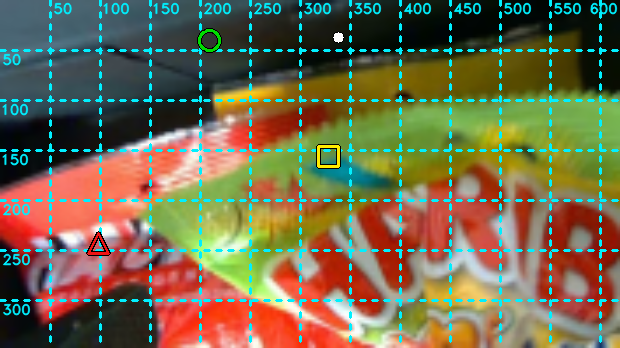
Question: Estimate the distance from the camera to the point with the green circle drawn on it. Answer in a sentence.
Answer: From the viewpoint of this photo, the point with the green circle drawn on it is 12.5 cm away.

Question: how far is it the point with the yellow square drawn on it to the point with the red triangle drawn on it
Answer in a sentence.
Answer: Measured point to point, the point with the yellow square drawn on it and the point with the red triangle drawn on it are 9.6 cm apart.

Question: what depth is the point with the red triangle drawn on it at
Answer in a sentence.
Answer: The distance between the camera and the point with the red triangle drawn on it comes out to 16.9 cm.

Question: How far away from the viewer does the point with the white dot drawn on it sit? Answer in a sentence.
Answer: The camera sees the point with the white dot drawn on it at a depth of 13.6 cm.

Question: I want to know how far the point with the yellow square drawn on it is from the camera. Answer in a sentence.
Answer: Measured from the camera, the point with the yellow square drawn on it is 10.6 cm away.

